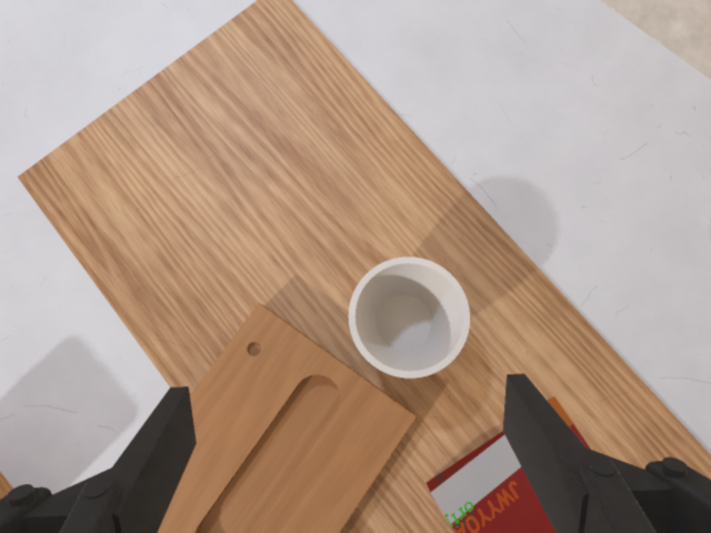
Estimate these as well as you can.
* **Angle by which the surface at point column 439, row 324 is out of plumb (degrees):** 19°
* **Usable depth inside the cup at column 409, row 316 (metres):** 0.046 meters
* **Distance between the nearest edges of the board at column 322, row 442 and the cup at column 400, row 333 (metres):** 0.016 meters
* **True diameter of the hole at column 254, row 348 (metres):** 0.009 meters
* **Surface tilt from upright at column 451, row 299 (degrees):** 12°
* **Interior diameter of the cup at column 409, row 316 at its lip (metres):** 0.060 meters
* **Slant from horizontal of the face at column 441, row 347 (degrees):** 75°
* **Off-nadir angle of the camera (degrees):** 11°
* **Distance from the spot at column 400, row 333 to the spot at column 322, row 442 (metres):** 0.083 meters
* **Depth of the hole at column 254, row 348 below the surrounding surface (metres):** 0.003 meters
